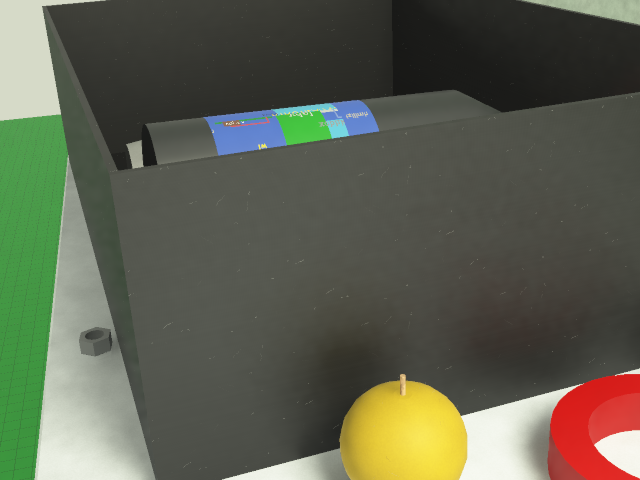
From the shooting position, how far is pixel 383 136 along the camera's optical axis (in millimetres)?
389

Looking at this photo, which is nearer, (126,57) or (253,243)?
(253,243)

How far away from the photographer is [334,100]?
1.019 m

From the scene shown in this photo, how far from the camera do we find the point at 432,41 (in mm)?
917

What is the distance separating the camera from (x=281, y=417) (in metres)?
0.428

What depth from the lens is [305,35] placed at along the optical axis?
3.207 ft

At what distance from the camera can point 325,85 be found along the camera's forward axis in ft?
3.308

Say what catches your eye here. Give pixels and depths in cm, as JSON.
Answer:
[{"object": "nut", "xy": [95, 341], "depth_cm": 54.6}]

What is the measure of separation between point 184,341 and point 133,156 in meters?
0.384

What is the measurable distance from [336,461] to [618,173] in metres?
0.213

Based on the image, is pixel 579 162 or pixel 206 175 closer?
pixel 206 175

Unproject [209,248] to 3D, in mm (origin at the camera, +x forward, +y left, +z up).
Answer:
(380, 50, -4)

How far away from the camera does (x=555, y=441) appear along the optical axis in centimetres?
40.6

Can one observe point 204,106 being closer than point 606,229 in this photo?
No

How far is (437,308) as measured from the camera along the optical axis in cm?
43.6

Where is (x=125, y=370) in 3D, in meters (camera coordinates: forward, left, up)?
(0.531, 0.123, -0.083)

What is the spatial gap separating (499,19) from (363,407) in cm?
50.2

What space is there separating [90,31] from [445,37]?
0.378 meters
